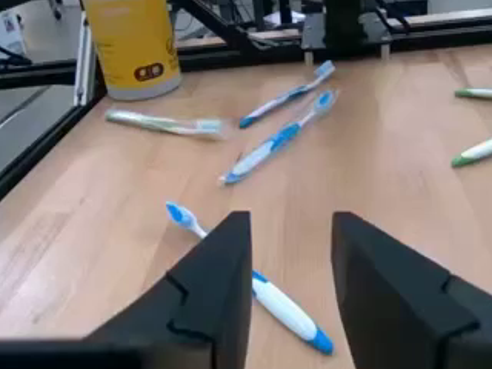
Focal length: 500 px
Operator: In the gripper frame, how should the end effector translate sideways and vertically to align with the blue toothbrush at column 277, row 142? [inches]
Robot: right: 0.6 in, down: 4.4 in
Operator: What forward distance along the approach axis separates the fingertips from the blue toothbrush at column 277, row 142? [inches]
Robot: ~14.6 in
